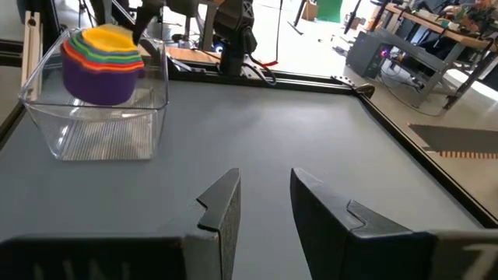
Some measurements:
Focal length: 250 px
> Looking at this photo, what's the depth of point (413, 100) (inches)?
Depth: 125.9 inches.
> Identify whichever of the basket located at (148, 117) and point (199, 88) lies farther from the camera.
I'd go with point (199, 88).
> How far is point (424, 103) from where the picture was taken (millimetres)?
3264 millimetres, roughly.
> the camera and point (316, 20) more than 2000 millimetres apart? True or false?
True
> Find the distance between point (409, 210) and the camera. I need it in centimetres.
Roughly 41.2 centimetres.
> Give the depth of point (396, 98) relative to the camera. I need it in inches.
Point (396, 98) sits about 124.8 inches away.
